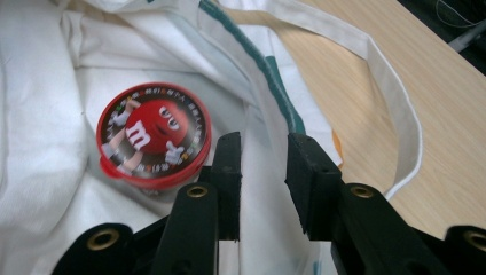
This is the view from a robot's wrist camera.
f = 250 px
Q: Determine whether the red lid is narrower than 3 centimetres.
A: No.
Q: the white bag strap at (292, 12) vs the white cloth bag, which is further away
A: The white bag strap.
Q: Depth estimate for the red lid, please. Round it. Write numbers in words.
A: Fourteen centimetres.
